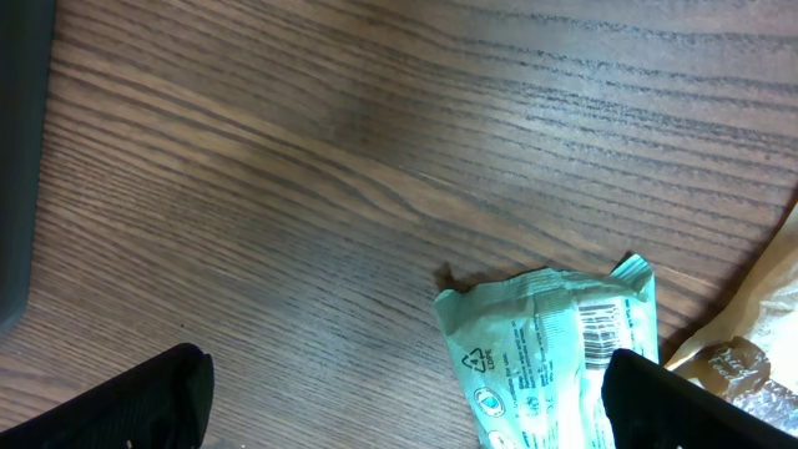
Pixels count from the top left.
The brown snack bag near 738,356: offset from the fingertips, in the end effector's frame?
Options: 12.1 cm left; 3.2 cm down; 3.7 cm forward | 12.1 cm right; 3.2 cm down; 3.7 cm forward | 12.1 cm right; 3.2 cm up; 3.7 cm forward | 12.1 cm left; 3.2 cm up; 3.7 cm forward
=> 12.1 cm right; 3.2 cm down; 3.7 cm forward
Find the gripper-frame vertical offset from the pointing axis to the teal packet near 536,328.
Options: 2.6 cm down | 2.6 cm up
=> 2.6 cm down
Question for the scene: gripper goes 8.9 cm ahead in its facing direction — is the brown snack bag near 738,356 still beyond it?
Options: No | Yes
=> No
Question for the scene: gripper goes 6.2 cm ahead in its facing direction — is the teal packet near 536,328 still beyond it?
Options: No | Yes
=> No
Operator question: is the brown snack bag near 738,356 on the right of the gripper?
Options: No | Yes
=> Yes
